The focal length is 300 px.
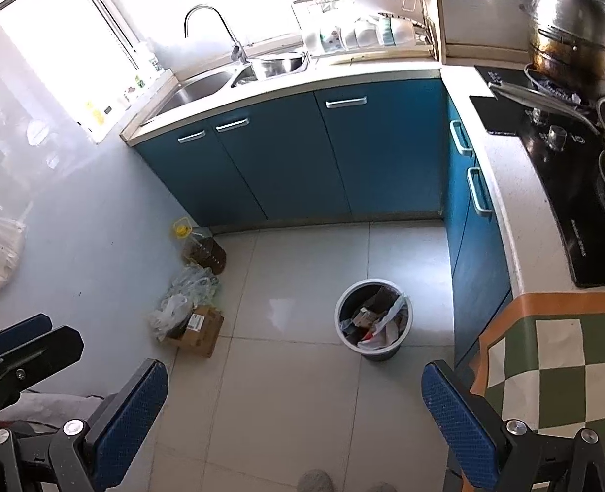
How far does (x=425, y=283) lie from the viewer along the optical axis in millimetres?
1177

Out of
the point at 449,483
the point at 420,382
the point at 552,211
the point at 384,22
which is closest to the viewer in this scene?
the point at 552,211

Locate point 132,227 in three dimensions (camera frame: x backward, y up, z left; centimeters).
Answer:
(-115.2, 9.3, 72.3)

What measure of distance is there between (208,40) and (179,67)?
252 millimetres

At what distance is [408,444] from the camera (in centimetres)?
84.6

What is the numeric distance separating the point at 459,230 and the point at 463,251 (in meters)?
0.10

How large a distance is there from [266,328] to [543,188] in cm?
115.1

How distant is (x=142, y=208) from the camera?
3.973 feet

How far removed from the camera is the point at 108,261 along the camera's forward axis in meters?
1.01

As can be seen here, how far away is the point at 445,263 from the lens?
1.19 meters

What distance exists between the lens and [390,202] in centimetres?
125.7

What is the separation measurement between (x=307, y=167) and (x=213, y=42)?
0.82 meters

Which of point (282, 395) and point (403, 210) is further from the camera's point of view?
point (403, 210)

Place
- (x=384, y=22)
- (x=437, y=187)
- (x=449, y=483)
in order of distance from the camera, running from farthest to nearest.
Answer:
(x=437, y=187), (x=384, y=22), (x=449, y=483)

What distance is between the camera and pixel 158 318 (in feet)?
3.77

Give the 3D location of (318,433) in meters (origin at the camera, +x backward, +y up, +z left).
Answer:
(-0.963, -0.685, -0.061)

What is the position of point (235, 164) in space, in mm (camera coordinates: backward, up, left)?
(-1198, 339, 274)

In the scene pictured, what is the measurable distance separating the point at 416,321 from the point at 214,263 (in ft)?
3.25

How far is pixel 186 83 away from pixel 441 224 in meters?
1.46

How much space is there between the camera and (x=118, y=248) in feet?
3.51

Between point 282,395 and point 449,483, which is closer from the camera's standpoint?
point 449,483

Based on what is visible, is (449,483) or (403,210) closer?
(449,483)

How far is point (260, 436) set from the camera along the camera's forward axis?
1007 millimetres
